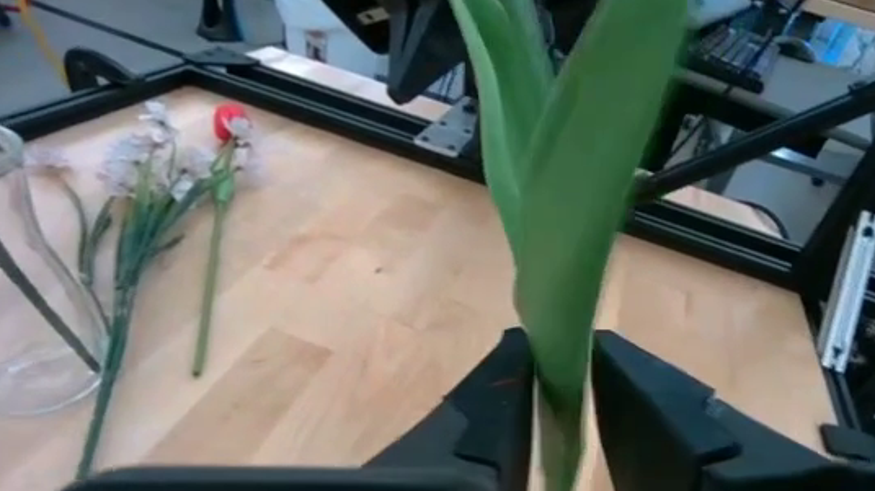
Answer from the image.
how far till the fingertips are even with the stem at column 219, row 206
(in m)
About 0.337 m.
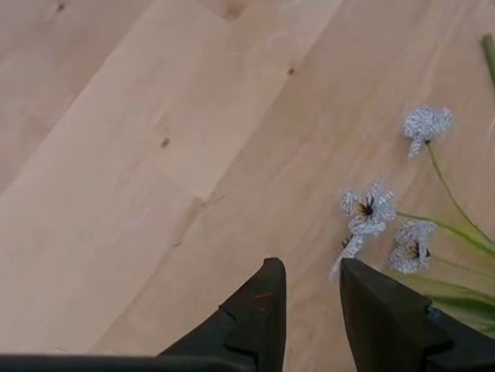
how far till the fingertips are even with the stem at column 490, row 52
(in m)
About 0.166 m.
